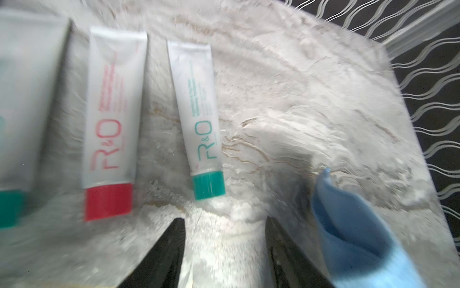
Query: Does nudging the teal tube at 196,112 on its right side, as the camera sees it, move it farther or closer, relative to the red tube at 112,119?
Result: closer
Query: Which way should the wrist shift in the image, right or left, to go from hovering above the teal tube at 196,112 to hovering above the red tube at 112,119?
Result: left
